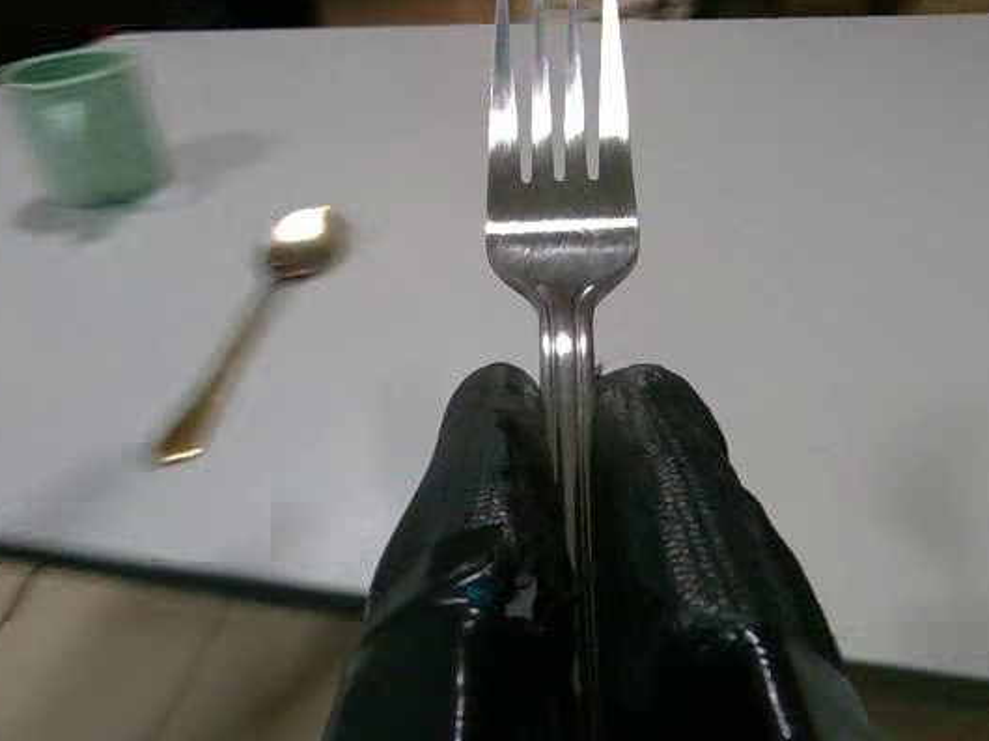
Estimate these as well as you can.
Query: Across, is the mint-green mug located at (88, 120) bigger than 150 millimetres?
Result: no
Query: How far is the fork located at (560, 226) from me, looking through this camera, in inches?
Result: Close to 4.5 inches.
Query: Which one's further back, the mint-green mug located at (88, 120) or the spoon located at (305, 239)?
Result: That's the mint-green mug.
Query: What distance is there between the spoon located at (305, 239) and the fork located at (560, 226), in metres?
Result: Somewhere around 0.270 metres.
